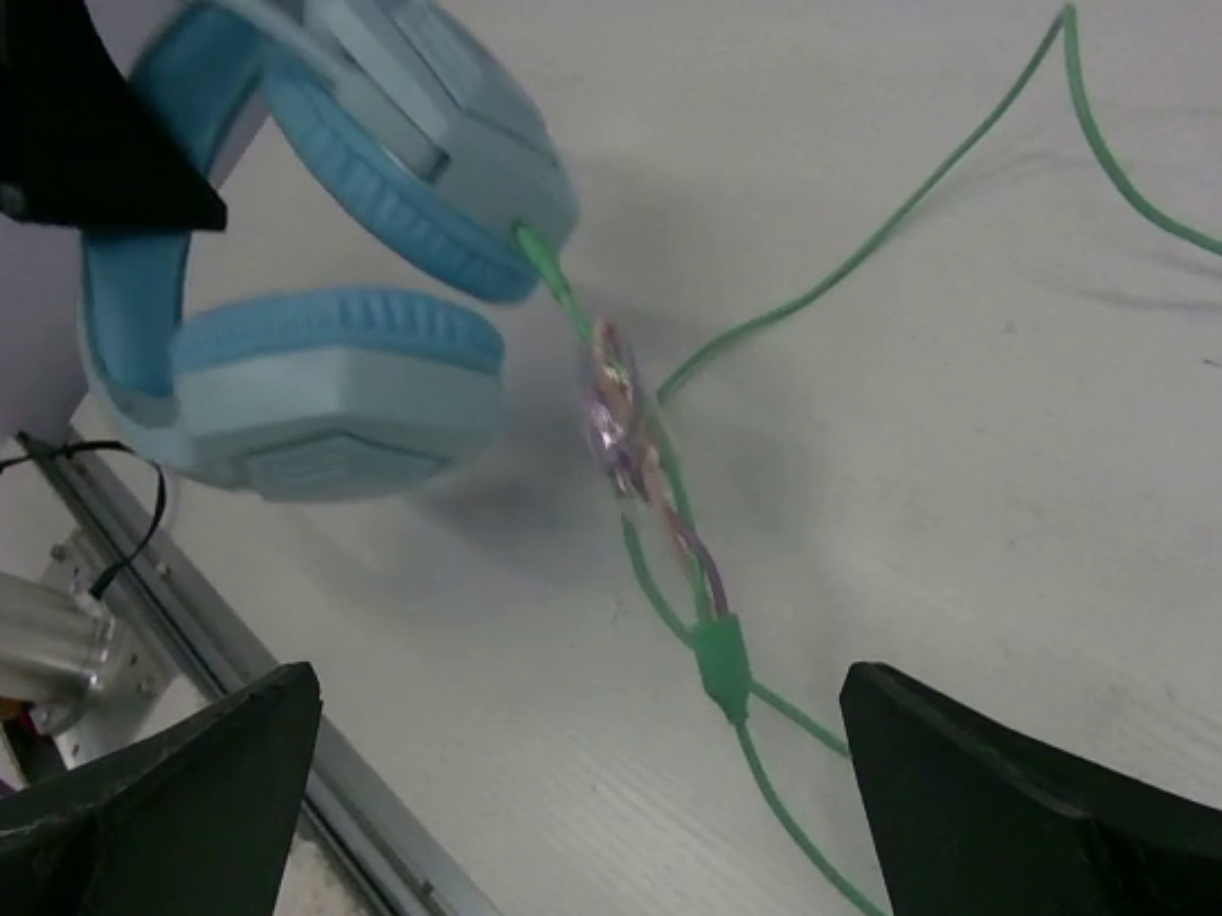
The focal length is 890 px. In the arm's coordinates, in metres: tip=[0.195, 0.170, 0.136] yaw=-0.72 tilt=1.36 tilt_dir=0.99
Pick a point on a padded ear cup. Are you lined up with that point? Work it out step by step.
Padded ear cup: pixel (475, 259)
Going straight down, the gripper lands at: (858, 819)
Gap right in the image ~ -0.051 m
Gap up in the image ~ 0.147 m
Image right, in the arm's axes = (cos(yaw), sin(yaw)) = (cos(-0.72), sin(-0.72)) = (0.752, -0.659)
Image up, in the arm's axes = (-sin(yaw), cos(yaw)) = (0.659, 0.752)
Move = gap right * image right + gap up * image up = -0.051 * (0.752, -0.659) + 0.147 * (0.659, 0.752) = (0.059, 0.144) m
Goal = tip + move = (0.195, 0.170) + (0.059, 0.144) = (0.254, 0.314) m
Length of the move = sqrt(0.059**2 + 0.144**2) = 0.156 m
Lined up (within 0.02 m)? 0.156 >= 0.02, so no
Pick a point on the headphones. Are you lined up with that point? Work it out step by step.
Headphones: pixel (325, 394)
Going straight down, the gripper lands at: (858, 819)
Gap right in the image ~ -0.087 m
Gap up in the image ~ 0.101 m
Image right, in the arm's axes = (cos(yaw), sin(yaw)) = (cos(-0.72), sin(-0.72)) = (0.752, -0.659)
Image up, in the arm's axes = (-sin(yaw), cos(yaw)) = (0.659, 0.752)
Move = gap right * image right + gap up * image up = -0.087 * (0.752, -0.659) + 0.101 * (0.659, 0.752) = (0.001, 0.133) m
Goal = tip + move = (0.195, 0.170) + (0.001, 0.133) = (0.196, 0.303) m
Length of the move = sqrt(0.001**2 + 0.133**2) = 0.133 m
Lined up (within 0.02 m)? 0.133 >= 0.02, so no
